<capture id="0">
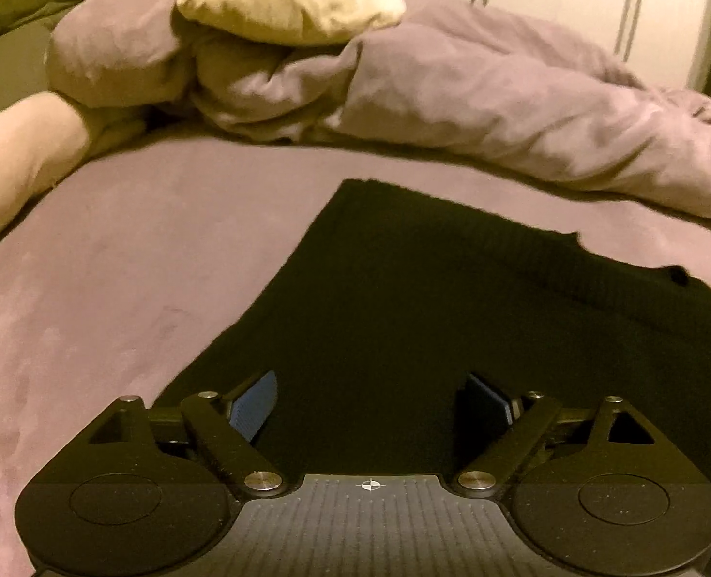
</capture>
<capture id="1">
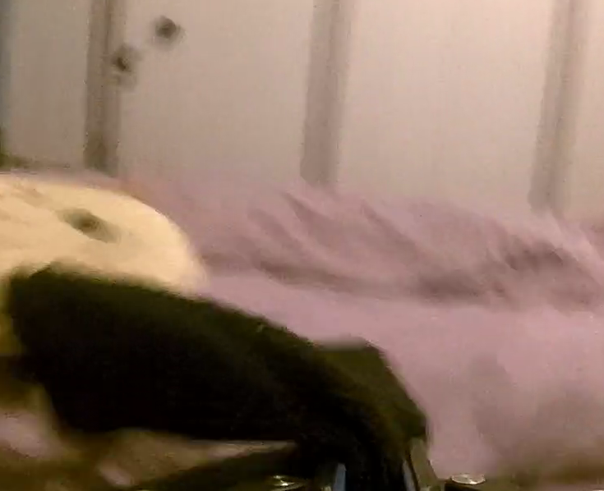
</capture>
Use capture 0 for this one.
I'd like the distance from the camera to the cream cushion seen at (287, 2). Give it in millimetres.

311 millimetres

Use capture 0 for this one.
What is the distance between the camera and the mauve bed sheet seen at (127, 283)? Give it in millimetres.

239 millimetres

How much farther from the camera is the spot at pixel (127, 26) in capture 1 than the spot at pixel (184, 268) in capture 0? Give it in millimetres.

1784 millimetres

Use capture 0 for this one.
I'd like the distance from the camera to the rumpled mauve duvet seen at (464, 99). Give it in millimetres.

349 millimetres

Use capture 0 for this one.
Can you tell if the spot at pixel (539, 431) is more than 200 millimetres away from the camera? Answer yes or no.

no

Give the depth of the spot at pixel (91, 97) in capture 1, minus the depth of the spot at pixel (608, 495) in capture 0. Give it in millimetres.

2058 millimetres

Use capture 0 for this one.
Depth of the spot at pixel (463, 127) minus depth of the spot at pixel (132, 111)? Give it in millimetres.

-69 millimetres

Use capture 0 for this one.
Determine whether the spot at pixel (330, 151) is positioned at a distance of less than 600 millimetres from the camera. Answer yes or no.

yes

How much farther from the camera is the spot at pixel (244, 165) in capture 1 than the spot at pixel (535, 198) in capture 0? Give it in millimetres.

1750 millimetres

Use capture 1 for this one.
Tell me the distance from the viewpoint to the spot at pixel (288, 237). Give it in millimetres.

808 millimetres

